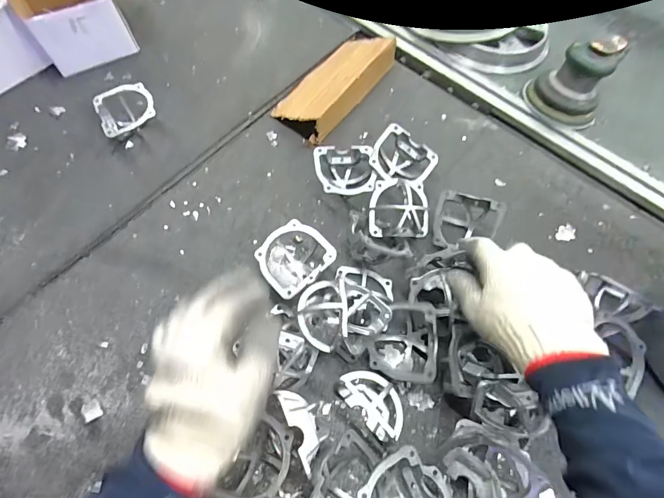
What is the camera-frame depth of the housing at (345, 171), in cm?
54.5
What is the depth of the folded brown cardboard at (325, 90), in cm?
61.9
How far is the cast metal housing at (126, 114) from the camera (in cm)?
58.0
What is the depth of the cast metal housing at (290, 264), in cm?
49.3
